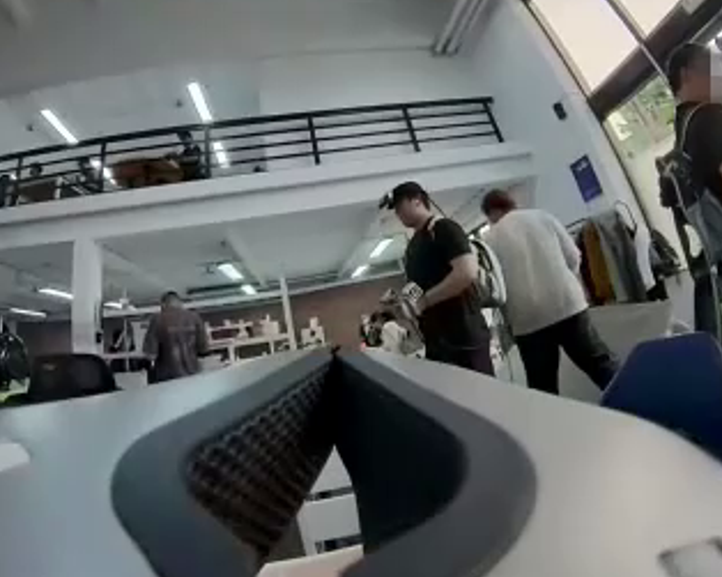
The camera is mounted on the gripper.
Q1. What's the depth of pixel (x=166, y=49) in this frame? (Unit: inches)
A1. around 144.3 in

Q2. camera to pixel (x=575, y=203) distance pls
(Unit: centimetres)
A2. around 355.2 cm

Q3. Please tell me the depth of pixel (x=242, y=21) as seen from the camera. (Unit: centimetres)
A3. around 383.1 cm

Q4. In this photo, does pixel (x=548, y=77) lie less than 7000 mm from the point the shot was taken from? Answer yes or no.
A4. yes

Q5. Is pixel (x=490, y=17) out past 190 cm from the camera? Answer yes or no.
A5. yes

